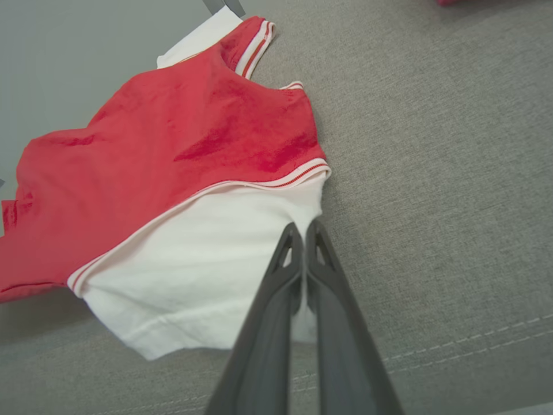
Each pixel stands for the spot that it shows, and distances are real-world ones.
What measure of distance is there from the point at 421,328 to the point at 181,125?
24.6 centimetres

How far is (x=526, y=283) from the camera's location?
113 millimetres

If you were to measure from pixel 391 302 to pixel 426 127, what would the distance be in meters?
0.103

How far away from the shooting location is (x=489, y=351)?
0.369 ft

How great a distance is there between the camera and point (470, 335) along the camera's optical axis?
11.8cm

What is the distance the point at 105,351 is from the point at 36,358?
0.092 metres

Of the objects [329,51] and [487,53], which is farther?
[329,51]

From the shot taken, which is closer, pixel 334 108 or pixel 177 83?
pixel 334 108

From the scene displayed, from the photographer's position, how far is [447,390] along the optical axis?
4.57 inches

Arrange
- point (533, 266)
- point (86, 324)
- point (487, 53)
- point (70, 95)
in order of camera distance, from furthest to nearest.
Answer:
point (70, 95), point (86, 324), point (487, 53), point (533, 266)

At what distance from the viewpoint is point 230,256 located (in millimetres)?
134

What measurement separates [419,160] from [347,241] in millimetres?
62

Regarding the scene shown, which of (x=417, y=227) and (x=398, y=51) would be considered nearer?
(x=417, y=227)

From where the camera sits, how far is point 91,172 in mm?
317

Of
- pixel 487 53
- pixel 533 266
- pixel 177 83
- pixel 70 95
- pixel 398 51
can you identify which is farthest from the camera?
pixel 70 95

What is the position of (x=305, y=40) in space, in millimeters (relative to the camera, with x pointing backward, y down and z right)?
(-266, -159, 27)

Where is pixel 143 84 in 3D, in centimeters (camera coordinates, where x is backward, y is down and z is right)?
(-34.3, -14.7, -15.8)

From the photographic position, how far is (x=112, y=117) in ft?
1.206

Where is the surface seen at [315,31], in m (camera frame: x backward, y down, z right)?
(-0.266, -0.168, 0.038)

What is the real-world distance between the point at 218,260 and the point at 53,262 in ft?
0.637

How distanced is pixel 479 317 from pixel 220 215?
0.426ft

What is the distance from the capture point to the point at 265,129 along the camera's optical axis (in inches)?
7.86

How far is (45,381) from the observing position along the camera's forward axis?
23.4 cm
